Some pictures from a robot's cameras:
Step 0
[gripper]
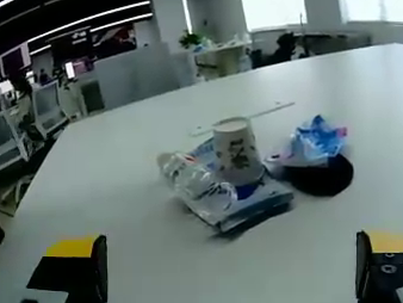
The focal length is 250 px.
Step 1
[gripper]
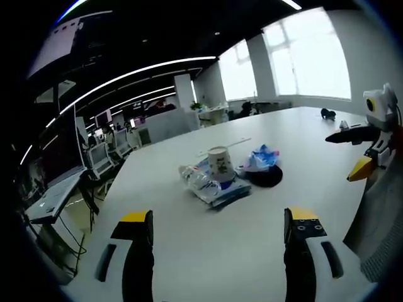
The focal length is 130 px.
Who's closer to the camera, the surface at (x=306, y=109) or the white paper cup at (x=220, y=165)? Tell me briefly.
The white paper cup at (x=220, y=165) is the nearer one.
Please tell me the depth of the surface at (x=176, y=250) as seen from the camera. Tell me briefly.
Around 7 inches.
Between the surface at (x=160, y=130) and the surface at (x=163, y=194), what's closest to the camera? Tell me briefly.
The nearer one is the surface at (x=163, y=194).
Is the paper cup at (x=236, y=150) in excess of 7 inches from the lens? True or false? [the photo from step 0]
True
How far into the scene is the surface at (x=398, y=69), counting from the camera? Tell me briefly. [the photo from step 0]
29 inches.
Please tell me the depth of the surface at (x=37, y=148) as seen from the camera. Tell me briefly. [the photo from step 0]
95 inches, roughly.
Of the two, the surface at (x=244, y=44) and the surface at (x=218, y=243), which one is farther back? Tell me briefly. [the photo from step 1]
The surface at (x=244, y=44) lies farther out.
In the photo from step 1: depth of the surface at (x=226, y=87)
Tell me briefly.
Estimated at 165 inches.
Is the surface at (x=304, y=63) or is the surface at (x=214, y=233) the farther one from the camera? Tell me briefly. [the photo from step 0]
The surface at (x=304, y=63) is more distant.
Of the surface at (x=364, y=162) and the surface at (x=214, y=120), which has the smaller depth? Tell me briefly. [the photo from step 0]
The closer one is the surface at (x=364, y=162).
